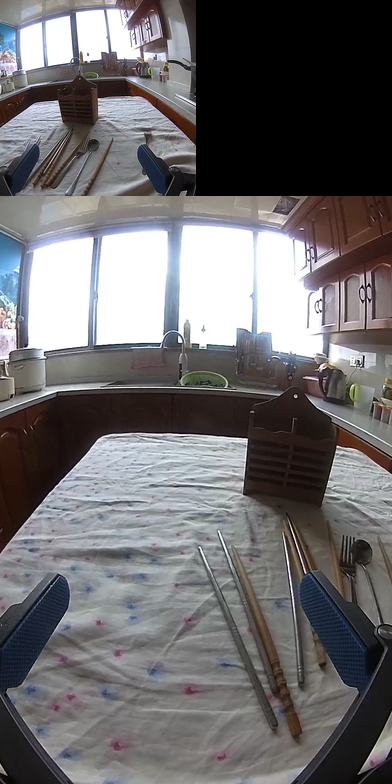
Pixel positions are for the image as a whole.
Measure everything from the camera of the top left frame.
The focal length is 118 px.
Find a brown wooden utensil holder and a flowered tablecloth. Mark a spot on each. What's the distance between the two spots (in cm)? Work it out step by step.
Brown wooden utensil holder: at (78, 103), depth ≈ 44.0 cm
Flowered tablecloth: at (123, 122), depth ≈ 43.6 cm
Gap in the image plane ≈ 18.6 cm
Depth gap = 44.0 - 43.6 = 0.4 cm
Distance = sqrt(gap in the image plane^2 + depth gap^2) = sqrt(18.6^2 + 0.4^2) = 18.6 cm
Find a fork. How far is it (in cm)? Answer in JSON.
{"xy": [81, 151], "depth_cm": 30.5}
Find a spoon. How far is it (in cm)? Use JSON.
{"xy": [94, 144], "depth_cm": 31.2}
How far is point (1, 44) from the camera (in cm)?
156.3
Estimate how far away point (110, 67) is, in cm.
182.4
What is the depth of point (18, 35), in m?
1.987
